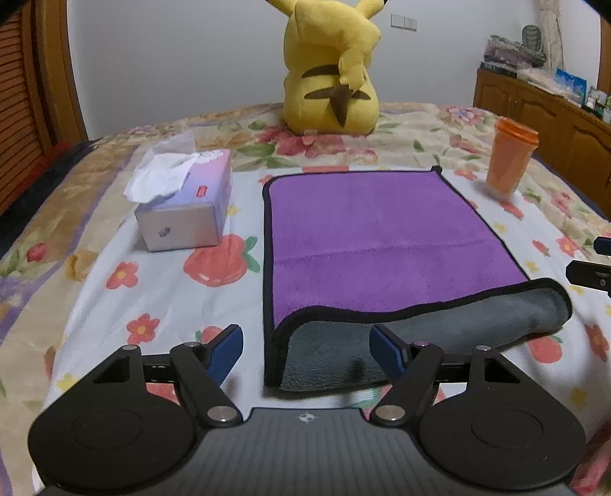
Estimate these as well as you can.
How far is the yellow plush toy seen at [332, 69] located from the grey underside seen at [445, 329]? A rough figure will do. 58 cm.
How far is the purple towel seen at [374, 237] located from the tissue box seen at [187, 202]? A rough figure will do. 20 cm.
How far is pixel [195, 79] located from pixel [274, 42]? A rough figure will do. 47 cm.
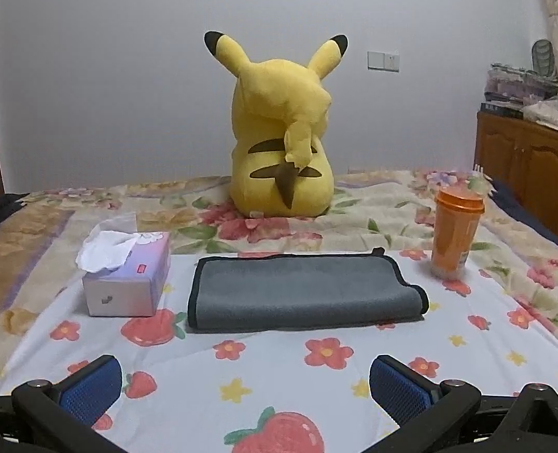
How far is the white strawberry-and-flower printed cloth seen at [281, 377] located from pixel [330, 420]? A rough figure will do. 7 cm.
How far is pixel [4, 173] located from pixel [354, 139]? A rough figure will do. 182 cm.
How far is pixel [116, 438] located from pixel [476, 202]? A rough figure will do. 55 cm.
